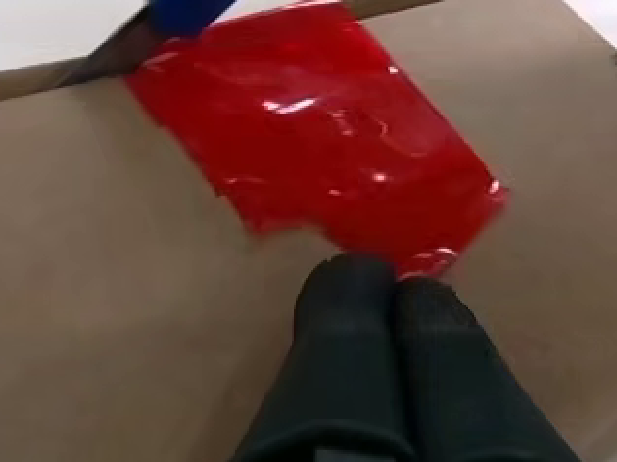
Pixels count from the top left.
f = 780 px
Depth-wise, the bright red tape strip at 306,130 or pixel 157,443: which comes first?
pixel 157,443
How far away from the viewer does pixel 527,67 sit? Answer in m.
about 0.163 m
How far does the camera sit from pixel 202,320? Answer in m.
about 0.107 m
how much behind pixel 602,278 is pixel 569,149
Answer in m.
about 0.020 m
